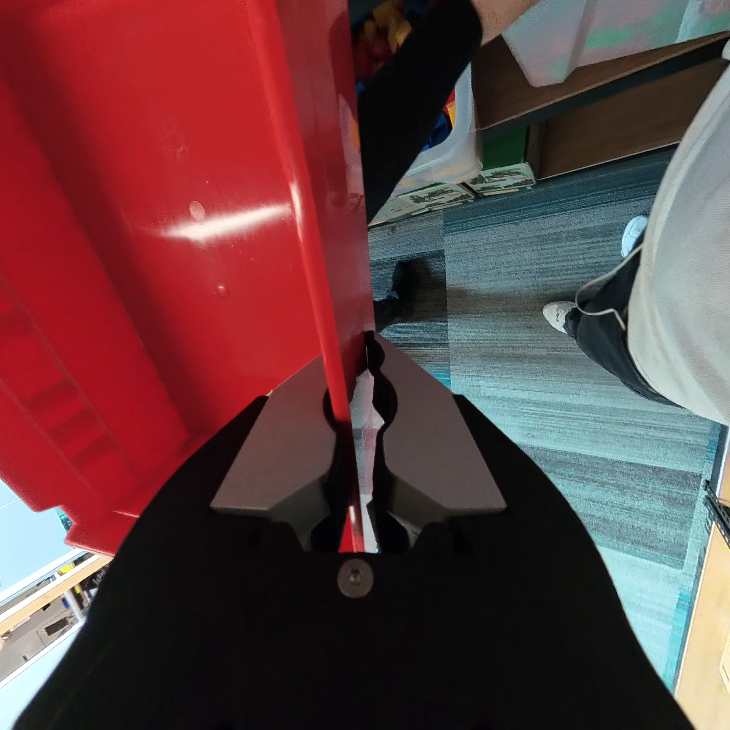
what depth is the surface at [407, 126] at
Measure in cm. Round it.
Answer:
It's 23 cm away.
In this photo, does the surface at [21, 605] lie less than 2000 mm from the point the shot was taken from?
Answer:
No
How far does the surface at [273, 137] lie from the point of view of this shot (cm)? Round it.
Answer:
Somewhere near 14 cm.
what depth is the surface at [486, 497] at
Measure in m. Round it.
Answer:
I'd say 0.07 m.
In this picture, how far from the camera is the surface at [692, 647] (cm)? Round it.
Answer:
Estimated at 123 cm.
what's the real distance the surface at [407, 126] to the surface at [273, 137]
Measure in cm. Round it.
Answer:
~14 cm
